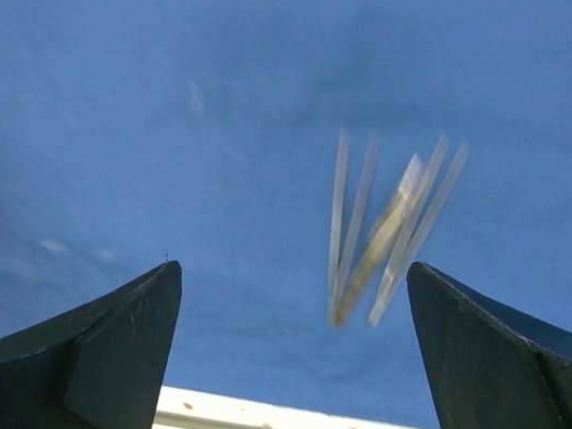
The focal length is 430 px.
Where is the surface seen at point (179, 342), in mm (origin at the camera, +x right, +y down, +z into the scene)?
(-83, 100, 333)

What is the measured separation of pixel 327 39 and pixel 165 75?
94mm

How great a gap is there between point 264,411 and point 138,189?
0.216 m

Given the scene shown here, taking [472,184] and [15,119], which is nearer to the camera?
[472,184]

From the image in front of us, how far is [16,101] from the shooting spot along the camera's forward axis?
269mm

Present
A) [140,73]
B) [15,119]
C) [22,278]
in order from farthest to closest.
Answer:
[22,278] > [15,119] > [140,73]

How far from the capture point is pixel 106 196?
0.933 feet

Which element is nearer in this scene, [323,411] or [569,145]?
[569,145]

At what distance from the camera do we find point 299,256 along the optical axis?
278 millimetres

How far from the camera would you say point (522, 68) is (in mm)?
212

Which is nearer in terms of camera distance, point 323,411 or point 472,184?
point 472,184

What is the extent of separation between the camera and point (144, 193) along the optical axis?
0.278m

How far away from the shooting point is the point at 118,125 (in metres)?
0.263

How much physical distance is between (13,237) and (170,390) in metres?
0.176

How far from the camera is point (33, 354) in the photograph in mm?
70

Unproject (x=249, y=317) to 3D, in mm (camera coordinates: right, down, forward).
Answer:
(-26, 75, 308)

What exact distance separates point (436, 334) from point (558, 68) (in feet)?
0.554

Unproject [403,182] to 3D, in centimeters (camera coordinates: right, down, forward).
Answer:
(6.8, -1.8, 24.6)

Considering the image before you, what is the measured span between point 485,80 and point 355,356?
202 mm

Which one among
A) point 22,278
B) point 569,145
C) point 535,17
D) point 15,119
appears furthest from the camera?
point 22,278

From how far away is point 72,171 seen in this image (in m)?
0.282

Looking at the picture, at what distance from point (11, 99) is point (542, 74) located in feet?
1.005

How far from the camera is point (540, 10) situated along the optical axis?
0.200 metres
